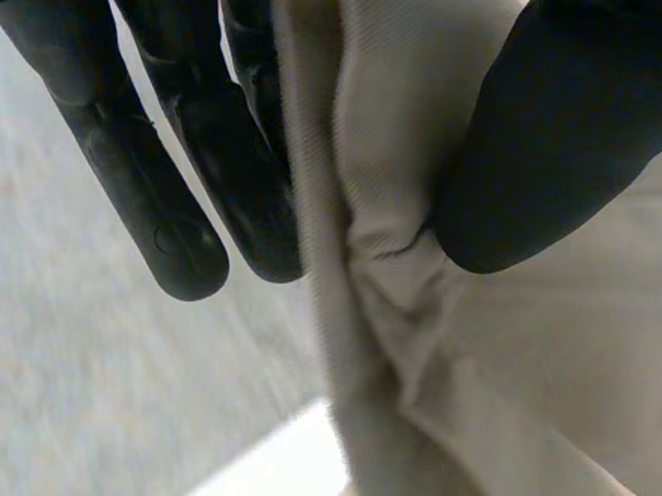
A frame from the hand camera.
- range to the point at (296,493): 0.57 meters
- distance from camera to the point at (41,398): 0.63 meters
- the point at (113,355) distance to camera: 0.67 meters
